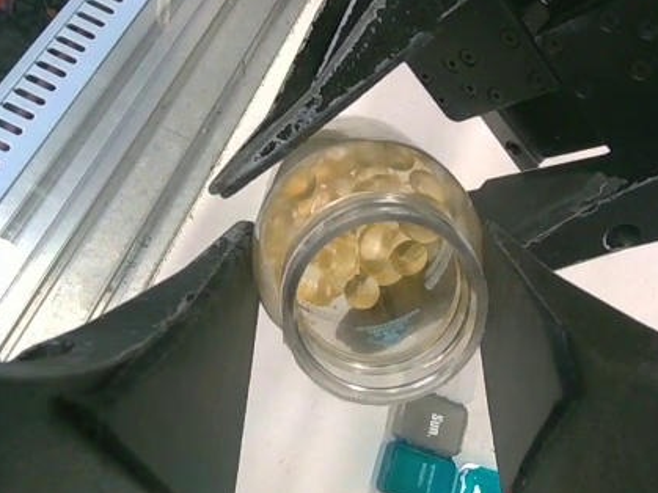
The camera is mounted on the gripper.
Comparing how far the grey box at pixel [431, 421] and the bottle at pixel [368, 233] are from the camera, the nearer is the bottle.
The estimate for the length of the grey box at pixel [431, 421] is 1.6 in.
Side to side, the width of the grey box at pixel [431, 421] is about 1.1 in.
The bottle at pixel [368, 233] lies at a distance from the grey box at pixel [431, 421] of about 10.4 in.
